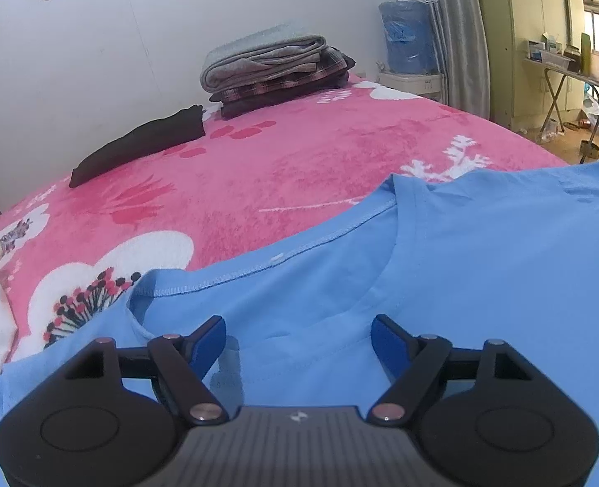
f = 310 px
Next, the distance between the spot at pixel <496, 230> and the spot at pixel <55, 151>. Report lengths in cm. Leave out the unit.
171.3
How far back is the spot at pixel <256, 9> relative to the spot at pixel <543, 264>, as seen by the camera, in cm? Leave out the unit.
94.9
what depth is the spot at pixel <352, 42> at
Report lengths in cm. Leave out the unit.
128.3
